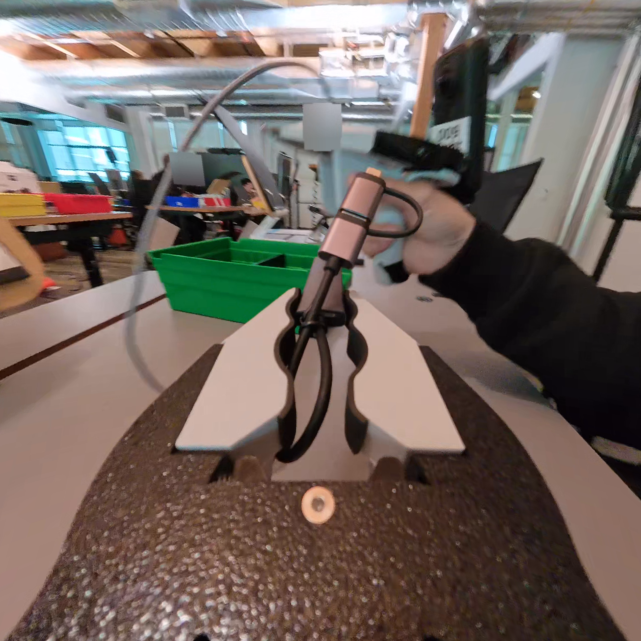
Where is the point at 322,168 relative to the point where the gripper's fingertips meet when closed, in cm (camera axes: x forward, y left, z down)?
(7.2, -0.2, -11.3)

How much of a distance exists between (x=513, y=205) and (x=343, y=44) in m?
5.043

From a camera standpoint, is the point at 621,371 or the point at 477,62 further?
the point at 621,371

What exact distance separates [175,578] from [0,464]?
0.276 meters

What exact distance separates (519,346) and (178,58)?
733.2cm

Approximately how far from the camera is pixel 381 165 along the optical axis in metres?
0.207

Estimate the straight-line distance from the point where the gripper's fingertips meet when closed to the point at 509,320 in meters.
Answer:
0.210

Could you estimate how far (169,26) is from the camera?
9.496 feet

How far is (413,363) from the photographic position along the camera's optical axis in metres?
0.088

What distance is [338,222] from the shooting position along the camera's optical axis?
0.117 metres

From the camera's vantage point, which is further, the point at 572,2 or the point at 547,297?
the point at 572,2

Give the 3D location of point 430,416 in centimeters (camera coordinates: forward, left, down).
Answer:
(7.1, -2.9, 2.5)

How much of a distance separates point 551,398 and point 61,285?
3.854 m

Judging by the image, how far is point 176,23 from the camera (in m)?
2.860

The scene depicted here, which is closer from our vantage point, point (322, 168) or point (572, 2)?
point (322, 168)

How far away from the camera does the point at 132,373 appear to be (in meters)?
0.306

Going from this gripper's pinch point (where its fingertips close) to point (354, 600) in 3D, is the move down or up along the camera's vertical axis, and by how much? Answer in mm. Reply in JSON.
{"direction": "down", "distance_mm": 56}

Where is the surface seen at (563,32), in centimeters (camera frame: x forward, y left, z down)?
(251.5, -226.8, -268.9)

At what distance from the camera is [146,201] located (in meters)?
3.256

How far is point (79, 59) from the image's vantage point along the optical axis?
489.6 cm

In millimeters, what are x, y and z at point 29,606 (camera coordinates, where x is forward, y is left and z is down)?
(132, 143, 141)

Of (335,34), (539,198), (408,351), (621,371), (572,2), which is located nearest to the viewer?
(408,351)

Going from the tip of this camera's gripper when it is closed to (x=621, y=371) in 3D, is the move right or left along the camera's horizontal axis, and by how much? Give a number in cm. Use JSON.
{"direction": "right", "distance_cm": 26.9}

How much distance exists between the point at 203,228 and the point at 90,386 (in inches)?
143.38

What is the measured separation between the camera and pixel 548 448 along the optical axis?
0.230m

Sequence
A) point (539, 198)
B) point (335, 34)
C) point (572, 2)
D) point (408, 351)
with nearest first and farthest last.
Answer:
point (408, 351) → point (572, 2) → point (539, 198) → point (335, 34)

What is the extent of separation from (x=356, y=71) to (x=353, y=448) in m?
6.104
